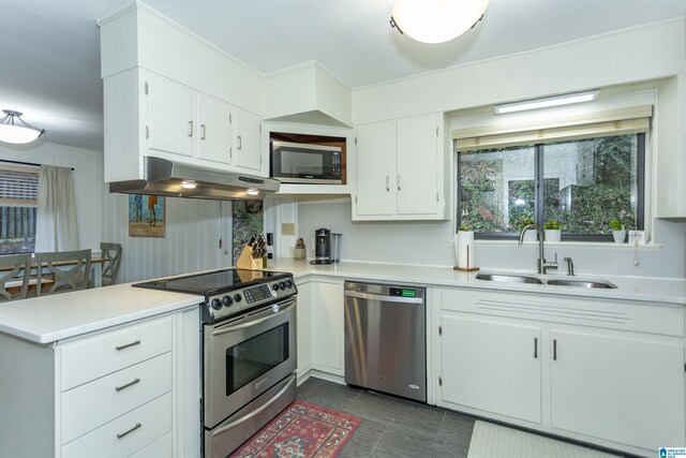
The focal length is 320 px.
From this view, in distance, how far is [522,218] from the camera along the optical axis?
8.70ft

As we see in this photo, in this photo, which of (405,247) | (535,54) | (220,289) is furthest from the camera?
(405,247)

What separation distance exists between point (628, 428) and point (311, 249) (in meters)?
2.69

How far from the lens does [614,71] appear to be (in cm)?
207

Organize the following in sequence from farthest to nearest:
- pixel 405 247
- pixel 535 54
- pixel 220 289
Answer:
1. pixel 405 247
2. pixel 535 54
3. pixel 220 289

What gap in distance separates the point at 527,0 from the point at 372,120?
1348mm

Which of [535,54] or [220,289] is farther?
[535,54]

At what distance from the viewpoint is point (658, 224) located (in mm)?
2174

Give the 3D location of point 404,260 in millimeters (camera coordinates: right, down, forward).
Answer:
(568, 286, 2986)

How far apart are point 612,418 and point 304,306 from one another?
203cm

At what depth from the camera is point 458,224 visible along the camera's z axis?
2.86 meters

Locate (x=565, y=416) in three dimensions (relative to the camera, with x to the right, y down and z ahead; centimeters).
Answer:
(130, 109, 189)

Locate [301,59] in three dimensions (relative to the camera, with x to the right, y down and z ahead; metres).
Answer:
(-0.30, -1.25, 2.39)

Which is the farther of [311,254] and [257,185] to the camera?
[311,254]

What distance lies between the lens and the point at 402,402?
7.72ft

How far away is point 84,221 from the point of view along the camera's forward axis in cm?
529

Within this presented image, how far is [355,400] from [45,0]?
3.06m

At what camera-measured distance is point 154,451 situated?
59.7 inches

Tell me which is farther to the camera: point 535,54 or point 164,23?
point 535,54

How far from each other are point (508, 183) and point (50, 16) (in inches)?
129

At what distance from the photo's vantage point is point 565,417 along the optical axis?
189cm

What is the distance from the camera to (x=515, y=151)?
106 inches

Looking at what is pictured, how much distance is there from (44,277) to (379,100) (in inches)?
163
